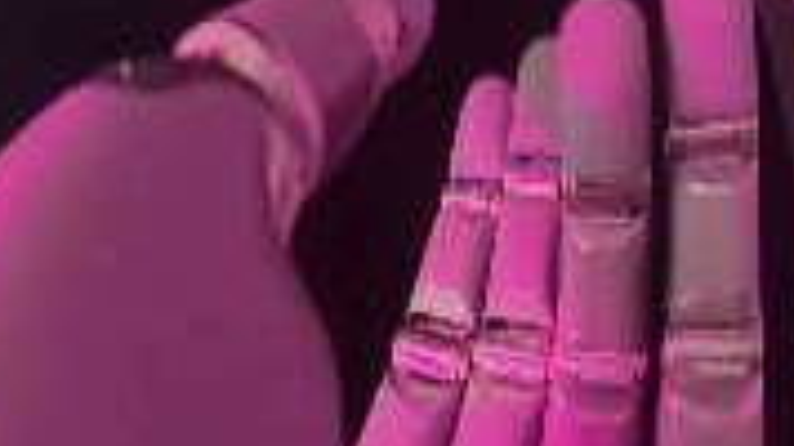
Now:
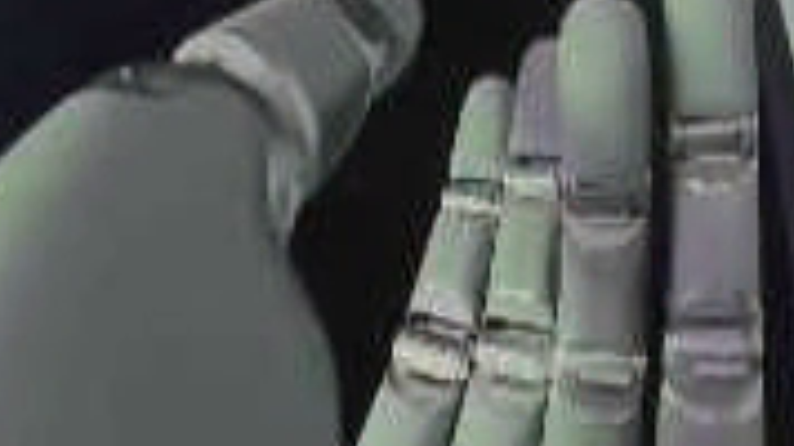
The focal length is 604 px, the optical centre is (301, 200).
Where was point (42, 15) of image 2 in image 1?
[31, 8]
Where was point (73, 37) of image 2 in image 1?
[62, 27]
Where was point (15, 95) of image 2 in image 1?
[7, 90]
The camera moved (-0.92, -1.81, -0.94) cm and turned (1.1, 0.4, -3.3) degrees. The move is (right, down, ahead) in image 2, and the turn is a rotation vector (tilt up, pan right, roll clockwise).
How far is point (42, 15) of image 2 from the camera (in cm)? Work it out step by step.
Match in image 1: (31, 8)
Lens distortion: too large to triangulate
Depth ≈ 105.7 cm
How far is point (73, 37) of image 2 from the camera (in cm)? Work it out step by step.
Match in image 1: (62, 27)
Lens distortion: too large to triangulate
Depth ≈ 99.5 cm
